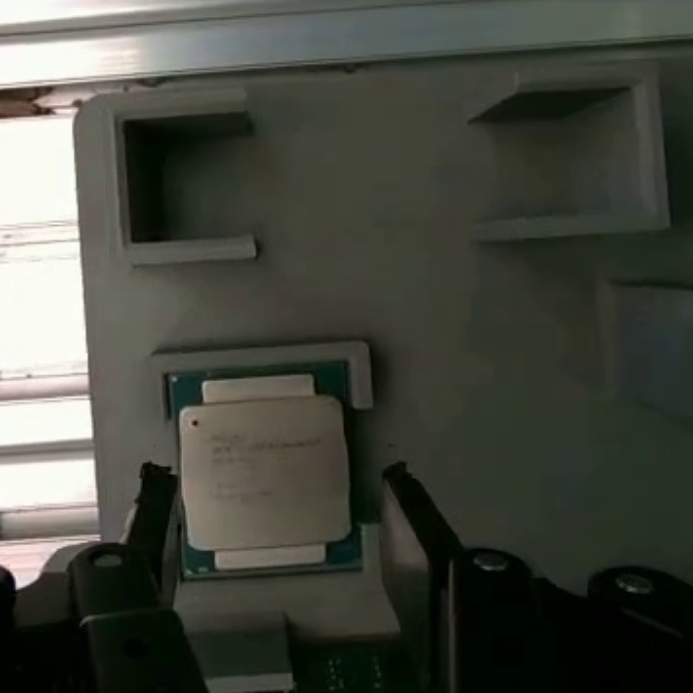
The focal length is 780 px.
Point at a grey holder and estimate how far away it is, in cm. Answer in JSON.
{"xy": [576, 151], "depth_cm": 20.5}
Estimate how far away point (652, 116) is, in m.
0.173
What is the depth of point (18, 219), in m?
0.219
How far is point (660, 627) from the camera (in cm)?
9.1
